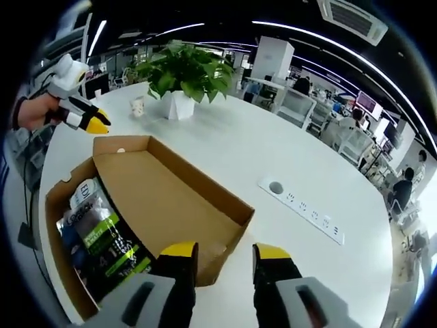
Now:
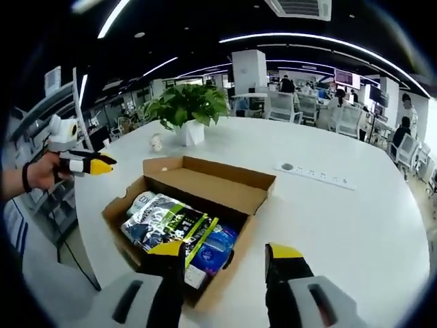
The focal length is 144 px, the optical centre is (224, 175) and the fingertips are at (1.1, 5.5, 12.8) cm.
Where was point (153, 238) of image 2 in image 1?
[78, 255]
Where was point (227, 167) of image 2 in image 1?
[198, 173]
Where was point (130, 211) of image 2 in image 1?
[71, 201]
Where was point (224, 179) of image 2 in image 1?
[189, 187]
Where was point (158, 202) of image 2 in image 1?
[92, 205]
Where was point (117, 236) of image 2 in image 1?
[52, 233]
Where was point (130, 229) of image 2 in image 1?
[62, 232]
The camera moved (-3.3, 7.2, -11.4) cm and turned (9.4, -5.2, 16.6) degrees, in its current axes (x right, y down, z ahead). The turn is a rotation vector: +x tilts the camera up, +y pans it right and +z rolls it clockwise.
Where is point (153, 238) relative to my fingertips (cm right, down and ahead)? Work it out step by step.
Same point in image 1: (78, 255)
Lens distortion: too large to triangulate
Depth by eye: about 20.2 cm
Right of the camera: about -11.8 cm
Down from the camera: about 10.3 cm
From the fingertips = (right, down, depth) - fingertips = (-11.8, 10.3, 20.2) - (1.1, 5.5, 12.8) = (-12.9, 4.8, 7.4) cm
Would closing now pinch that exact spot? no
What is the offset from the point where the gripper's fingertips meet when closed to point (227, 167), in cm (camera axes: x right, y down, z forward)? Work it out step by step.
Same point in image 1: (198, 173)
Lens distortion: small
Without the rotation = (198, 173) rotated by (-9.4, 5.2, -16.6) degrees = (215, 202)
Disparity in y = 202 - 167 = 35 px
Pixels from centre = 202 - 175 = 27 px
Depth = (focal length * move down - pixels from centre * move ahead) / disparity = (144 * 7.2 - 27 * (-11.4)) / 35 = (1036.8 - (-307.8)) / 35 = 1344.6 / 35 = 38.4 cm
Right of the camera: about 0.9 cm
Down from the camera: about -2.4 cm
From the fingertips = (right, down, depth) - fingertips = (0.9, -2.4, 38.4) - (1.1, 5.5, 12.8) = (-0.2, -7.9, 25.6) cm
Would closing now pinch that exact spot? no
